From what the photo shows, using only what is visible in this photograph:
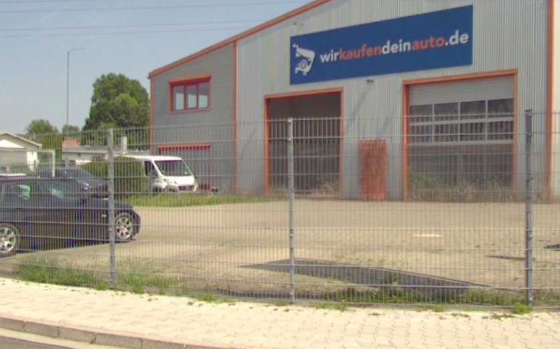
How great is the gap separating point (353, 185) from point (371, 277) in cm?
224

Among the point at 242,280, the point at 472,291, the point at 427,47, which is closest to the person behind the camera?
the point at 472,291

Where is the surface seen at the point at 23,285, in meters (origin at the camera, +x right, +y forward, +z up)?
(-3.49, 8.78, -1.47)

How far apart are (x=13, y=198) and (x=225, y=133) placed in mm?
22297

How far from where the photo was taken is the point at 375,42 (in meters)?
26.6

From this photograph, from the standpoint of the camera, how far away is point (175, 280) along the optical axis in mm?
9015

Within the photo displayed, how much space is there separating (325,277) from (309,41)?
2046cm

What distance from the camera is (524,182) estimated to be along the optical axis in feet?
23.7

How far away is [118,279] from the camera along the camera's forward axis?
864cm

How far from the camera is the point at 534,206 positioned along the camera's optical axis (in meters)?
7.28

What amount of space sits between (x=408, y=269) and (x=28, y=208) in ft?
18.0

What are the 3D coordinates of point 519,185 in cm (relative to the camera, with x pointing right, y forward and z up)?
(247, 725, -11)

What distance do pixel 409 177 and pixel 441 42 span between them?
18.6 meters

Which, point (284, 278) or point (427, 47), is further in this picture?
point (427, 47)

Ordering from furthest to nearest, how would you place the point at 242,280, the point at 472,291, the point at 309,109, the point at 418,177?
1. the point at 309,109
2. the point at 242,280
3. the point at 472,291
4. the point at 418,177

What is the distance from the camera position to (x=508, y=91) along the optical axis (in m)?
23.7

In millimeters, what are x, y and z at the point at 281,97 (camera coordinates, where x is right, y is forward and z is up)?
(-12, 29443, 3302)

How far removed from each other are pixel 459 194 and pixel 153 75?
2928 cm

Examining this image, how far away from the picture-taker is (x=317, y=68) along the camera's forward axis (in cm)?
2824

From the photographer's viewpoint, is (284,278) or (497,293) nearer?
(497,293)

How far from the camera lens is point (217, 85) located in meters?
31.8

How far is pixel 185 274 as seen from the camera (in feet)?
31.6
